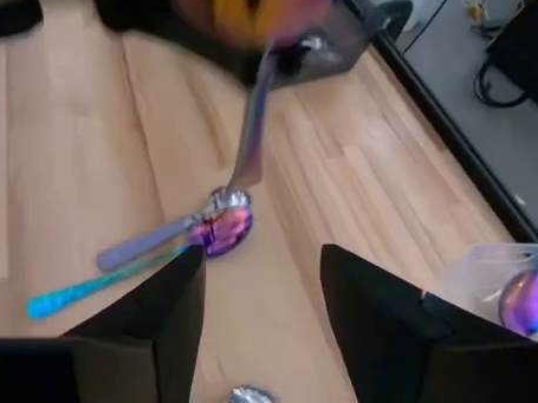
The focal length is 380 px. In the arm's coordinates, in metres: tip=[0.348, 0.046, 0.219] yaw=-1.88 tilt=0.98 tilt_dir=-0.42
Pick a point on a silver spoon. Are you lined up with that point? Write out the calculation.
Silver spoon: pixel (233, 200)
Where the gripper would land if lowered straight down: (197, 385)
Gap right in the picture ≈ 0.026 m
Gap up in the picture ≈ 0.170 m
Picture right, in the arm's axes = (cos(yaw), sin(yaw)) = (cos(-1.88), sin(-1.88)) = (-0.304, -0.953)
Picture up, in the arm's axes = (-sin(yaw), cos(yaw)) = (0.953, -0.304)
Move = gap right × picture right + gap up × picture up = 0.026 × (-0.304, -0.953) + 0.170 × (0.953, -0.304) = (0.154, -0.076) m
Target = tip + move = (0.348, 0.046) + (0.154, -0.076) = (0.502, -0.030) m
Length of the move = √(0.154² + (-0.076)²) = 0.172 m
Lined up (within 0.02 m)? 0.172 ≥ 0.02, so no
